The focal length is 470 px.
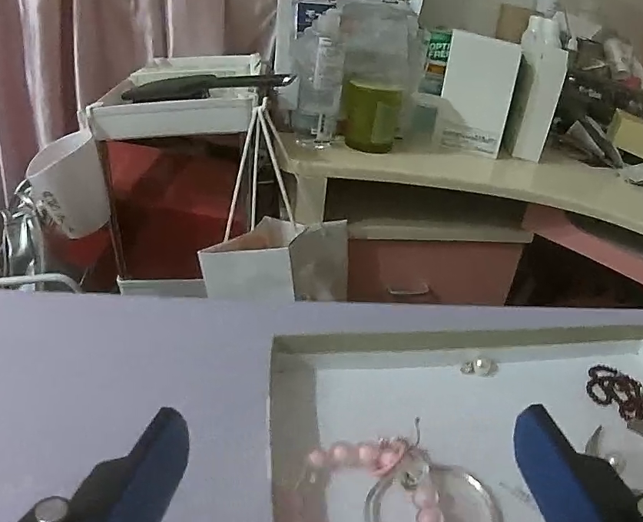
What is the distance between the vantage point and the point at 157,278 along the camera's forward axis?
0.65m

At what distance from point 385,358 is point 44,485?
8.77 inches

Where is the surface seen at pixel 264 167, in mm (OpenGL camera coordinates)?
(-73, 119, -591)

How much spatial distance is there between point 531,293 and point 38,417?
974mm

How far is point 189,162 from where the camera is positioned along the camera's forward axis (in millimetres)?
712

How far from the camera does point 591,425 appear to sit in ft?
0.85

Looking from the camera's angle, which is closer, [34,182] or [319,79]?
[34,182]

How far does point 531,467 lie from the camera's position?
0.10 metres

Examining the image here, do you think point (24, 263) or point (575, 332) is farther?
point (24, 263)

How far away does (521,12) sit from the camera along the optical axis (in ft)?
2.79

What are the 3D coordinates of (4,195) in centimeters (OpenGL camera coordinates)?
(-70.9, 15.7, -87.5)

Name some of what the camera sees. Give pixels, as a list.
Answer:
- pink bead bracelet (356, 513)

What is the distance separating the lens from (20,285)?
0.66 metres

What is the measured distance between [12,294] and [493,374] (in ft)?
1.25

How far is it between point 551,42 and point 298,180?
0.60 m

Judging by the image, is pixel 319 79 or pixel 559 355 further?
pixel 319 79

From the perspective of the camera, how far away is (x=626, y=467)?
0.23 metres

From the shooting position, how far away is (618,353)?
0.32 meters
